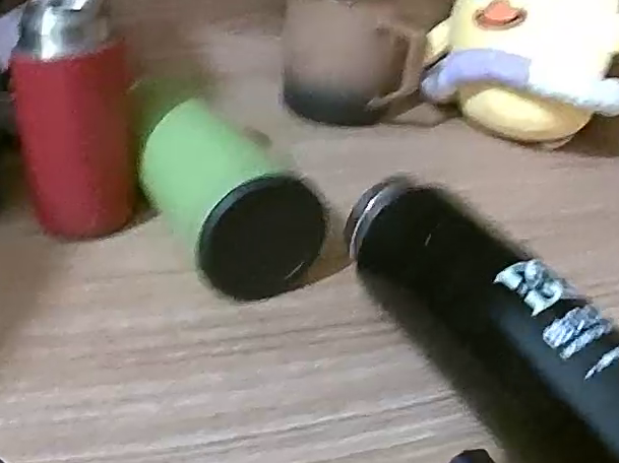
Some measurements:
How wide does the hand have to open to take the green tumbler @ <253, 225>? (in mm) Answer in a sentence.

I'd put it at 56 mm.

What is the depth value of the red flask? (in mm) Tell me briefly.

Estimated at 278 mm.

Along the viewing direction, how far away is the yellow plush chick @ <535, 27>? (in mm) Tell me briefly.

386 mm.

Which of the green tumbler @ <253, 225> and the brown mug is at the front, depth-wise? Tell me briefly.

The green tumbler, it seems.

